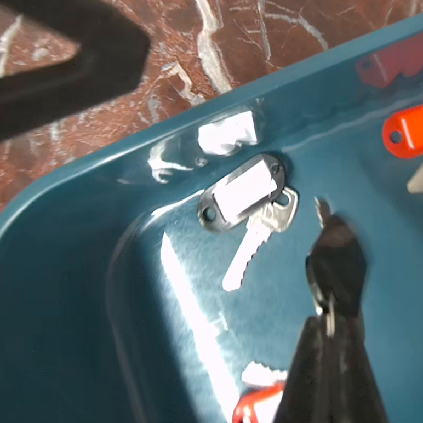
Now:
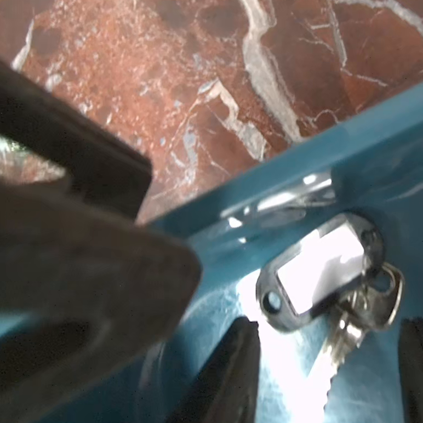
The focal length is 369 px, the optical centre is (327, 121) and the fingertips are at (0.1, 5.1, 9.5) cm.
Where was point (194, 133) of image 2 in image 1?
[157, 99]
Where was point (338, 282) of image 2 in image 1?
[255, 198]
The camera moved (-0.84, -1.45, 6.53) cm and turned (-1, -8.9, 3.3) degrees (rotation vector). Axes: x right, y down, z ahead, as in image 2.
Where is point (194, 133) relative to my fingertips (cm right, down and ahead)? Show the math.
Match in image 1: (157, 99)
Lens distortion: small
With the camera's turn undone = (157, 99) rotated by (1, 8.9, -3.3) degrees = (221, 102)
Disparity in y = 102 - 133 = -31 px
Pixels from centre = 102 - 121 = -19 px
Depth = (focal length * move down - pixels from centre * move ahead) / disparity = (369 * (-1.45) - (-19) * 6.53) / (-31) = (-535.05 - (-124.07)) / (-31) = -410.98 / (-31) = 13.3 cm
Right of the camera = (x - centre x) * depth / focal length = (194 - 327) * 13.3 / 369 = -4.8 cm
Down from the camera = (y - centre y) * depth / focal length = (133 - 121) * 13.3 / 369 = 0.4 cm
Offset = (right, down, depth) - fingertips = (-4.8, 0.4, 13.3) - (0.1, 5.1, 9.5) = (-4.9, -4.7, 3.8) cm
Between the fingers? no
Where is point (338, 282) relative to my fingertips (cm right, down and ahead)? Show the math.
Match in image 1: (255, 198)
Lens distortion: small
With the camera's turn undone = (255, 198) rotated by (1, 8.9, -3.3) degrees = (318, 192)
Disparity in y = 192 - 282 = -90 px
Pixels from centre = 192 - 121 = 71 px
Depth = (focal length * move down - pixels from centre * move ahead) / disparity = (369 * (-1.45) - 71 * 6.53) / (-90) = (-535.05 - 463.63) / (-90) = -998.68 / (-90) = 11.1 cm
Right of the camera ≈ 0.3 cm
Down from the camera ≈ 4.5 cm
Offset = (right, down, depth) - fingertips = (0.3, 4.5, 11.1) - (0.1, 5.1, 9.5) = (0.2, -0.6, 1.6) cm
Between the fingers? no
